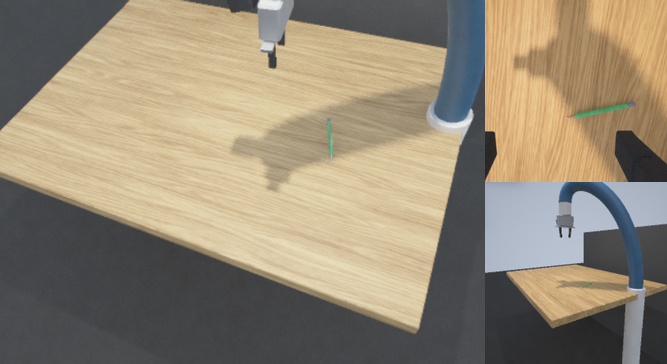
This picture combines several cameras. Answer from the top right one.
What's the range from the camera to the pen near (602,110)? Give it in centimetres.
37.4 centimetres
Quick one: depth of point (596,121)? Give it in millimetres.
387 millimetres
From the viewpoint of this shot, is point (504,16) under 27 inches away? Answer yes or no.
Yes
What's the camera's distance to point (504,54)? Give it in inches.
13.3 inches
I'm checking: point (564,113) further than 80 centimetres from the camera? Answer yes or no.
No
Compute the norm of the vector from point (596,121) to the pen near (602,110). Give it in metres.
0.027 metres
